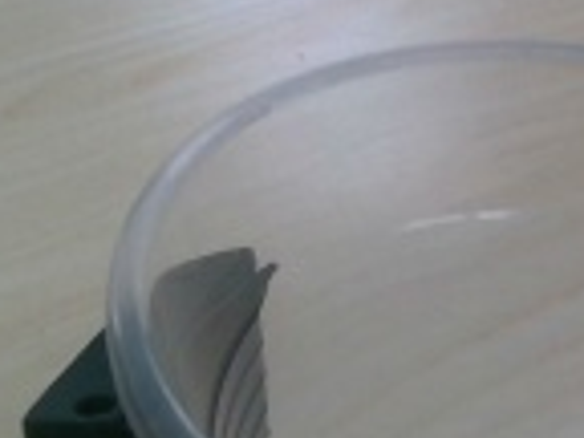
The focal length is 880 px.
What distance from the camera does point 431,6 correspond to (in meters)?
0.275

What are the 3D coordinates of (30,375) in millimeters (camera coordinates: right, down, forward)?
(-51, 31, 187)

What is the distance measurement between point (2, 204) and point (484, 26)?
0.144 metres

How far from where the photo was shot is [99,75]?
25.9 cm

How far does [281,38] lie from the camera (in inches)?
10.53

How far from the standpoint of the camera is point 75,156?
0.771ft

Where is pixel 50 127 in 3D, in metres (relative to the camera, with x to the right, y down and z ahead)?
(-0.061, -0.023, 0.244)

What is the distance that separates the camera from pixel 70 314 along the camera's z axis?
0.646ft

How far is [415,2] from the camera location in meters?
0.279

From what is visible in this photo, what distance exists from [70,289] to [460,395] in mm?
90

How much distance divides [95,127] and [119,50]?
1.38 inches

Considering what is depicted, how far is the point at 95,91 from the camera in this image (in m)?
0.254

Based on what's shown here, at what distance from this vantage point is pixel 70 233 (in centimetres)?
21.5

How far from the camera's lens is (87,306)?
19.8cm

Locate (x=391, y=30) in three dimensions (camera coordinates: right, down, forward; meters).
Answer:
(0.031, -0.057, 0.267)
